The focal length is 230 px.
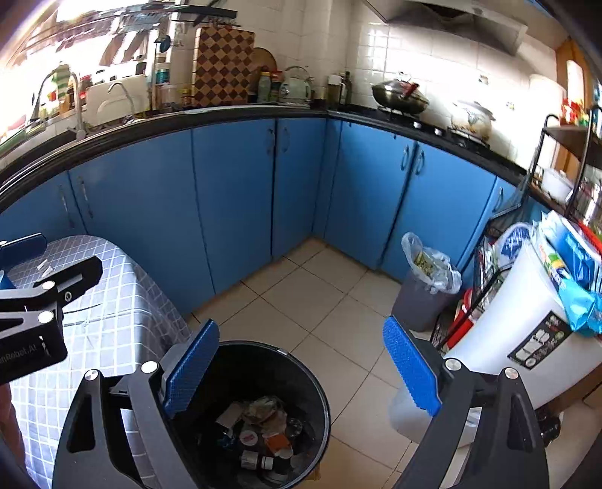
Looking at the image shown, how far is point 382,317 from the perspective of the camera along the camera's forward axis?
1.036 metres

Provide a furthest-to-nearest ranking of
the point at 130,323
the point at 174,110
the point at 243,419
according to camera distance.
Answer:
the point at 174,110
the point at 243,419
the point at 130,323

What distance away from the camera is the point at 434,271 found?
2.761 feet

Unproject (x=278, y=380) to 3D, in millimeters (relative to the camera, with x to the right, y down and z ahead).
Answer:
(-36, 208, 345)

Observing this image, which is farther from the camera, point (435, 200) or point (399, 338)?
point (435, 200)

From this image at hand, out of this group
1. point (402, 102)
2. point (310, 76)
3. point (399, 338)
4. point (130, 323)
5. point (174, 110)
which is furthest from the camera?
point (310, 76)

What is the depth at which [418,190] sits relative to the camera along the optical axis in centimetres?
90.4

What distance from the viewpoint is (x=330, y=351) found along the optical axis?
34.52 inches

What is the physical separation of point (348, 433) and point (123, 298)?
77.6 centimetres

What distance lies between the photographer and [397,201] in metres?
0.984

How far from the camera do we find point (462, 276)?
0.870 m

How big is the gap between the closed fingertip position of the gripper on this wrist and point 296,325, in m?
0.879

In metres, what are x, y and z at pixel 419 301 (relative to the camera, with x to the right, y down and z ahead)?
(0.500, 0.195, 0.869)

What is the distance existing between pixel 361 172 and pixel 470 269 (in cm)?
69.2

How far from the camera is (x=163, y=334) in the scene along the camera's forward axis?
28.4 centimetres

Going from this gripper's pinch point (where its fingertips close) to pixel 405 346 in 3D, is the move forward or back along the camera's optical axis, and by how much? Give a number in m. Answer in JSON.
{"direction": "back", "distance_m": 0.044}

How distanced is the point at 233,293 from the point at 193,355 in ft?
3.353

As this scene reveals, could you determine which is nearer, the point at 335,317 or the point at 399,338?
the point at 399,338

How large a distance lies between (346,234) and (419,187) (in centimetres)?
50.3

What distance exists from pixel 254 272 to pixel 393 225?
741 millimetres

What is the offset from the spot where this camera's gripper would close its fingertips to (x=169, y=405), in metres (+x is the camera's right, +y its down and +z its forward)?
(-0.044, 0.012, -0.075)

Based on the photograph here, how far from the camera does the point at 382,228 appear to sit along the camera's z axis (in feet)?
3.642

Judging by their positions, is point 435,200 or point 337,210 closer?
point 435,200

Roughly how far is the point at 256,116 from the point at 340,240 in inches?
33.06

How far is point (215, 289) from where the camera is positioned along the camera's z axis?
96.5 centimetres

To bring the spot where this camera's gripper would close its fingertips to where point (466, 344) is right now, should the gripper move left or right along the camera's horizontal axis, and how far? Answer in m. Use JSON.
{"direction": "right", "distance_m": 0.410}

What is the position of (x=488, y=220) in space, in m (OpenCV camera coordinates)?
(0.753, -0.141, 0.690)
